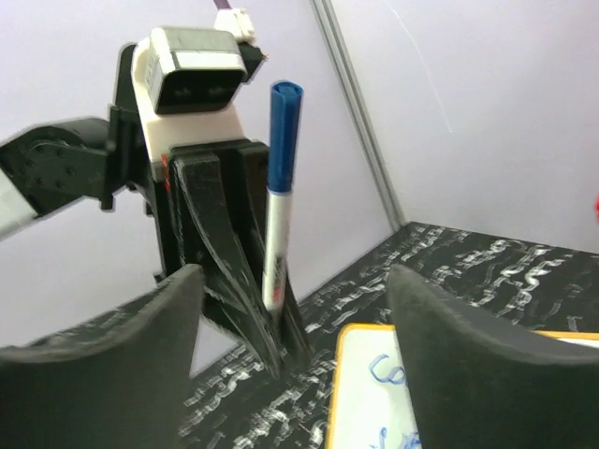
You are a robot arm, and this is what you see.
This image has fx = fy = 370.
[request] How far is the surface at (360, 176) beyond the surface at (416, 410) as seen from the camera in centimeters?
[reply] 80.7
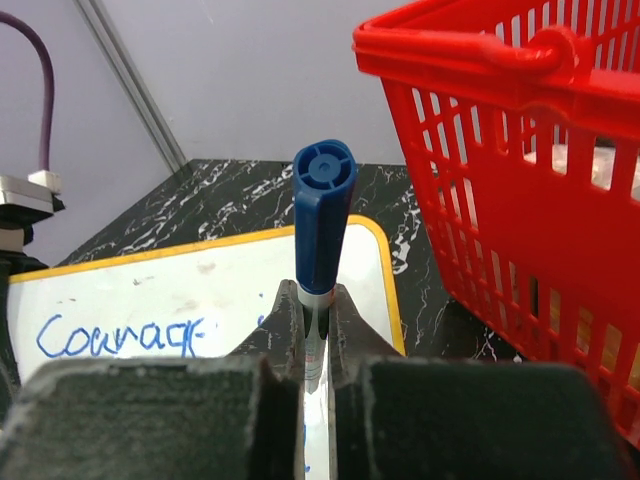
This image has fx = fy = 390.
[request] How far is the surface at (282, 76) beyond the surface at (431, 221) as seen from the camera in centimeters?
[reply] 27.3
